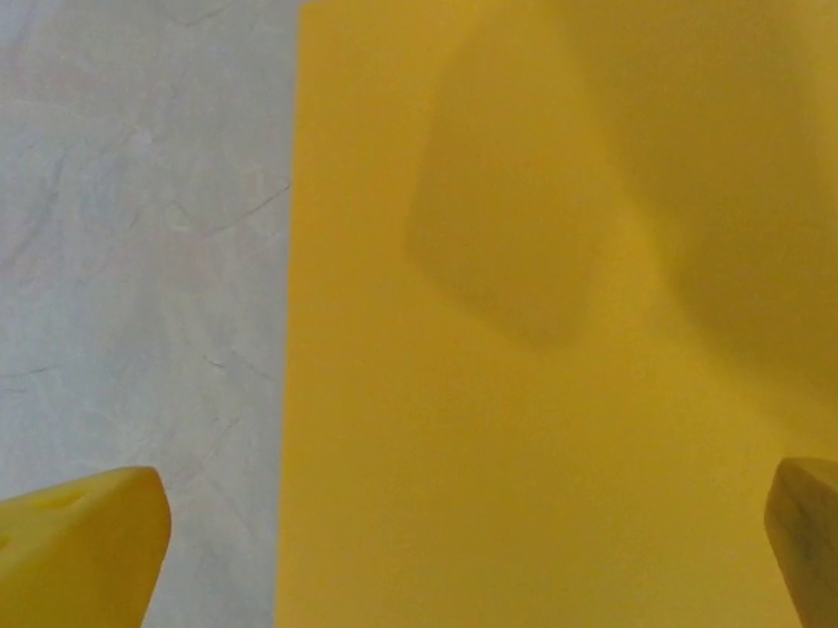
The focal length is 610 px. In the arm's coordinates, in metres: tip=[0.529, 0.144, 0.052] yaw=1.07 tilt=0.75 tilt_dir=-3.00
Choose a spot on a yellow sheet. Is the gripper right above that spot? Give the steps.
Yellow sheet: at (588, 281)
Going straight down, the gripper lands at: (547, 459)
Offset right in the image ≈ 0.010 m
Offset up in the image ≈ 0.035 m
Image right, in the arm's axes = (cos(yaw), sin(yaw)) = (cos(1.07), sin(1.07)) = (0.480, 0.877)
Image up, in the arm's axes = (-sin(yaw), cos(yaw)) = (-0.877, 0.480)
Move = offset right × image right + offset up × image up = 0.010 × (0.480, 0.877) + 0.035 × (-0.877, 0.480) = (-0.026, 0.026) m
New position = tip + move = (0.529, 0.144) + (-0.026, 0.026) = (0.503, 0.170) m
Length of the move = √((-0.026)² + 0.026²) = 0.037 m
Lined up (within 0.02 m)? 0.037 ≥ 0.02, so no
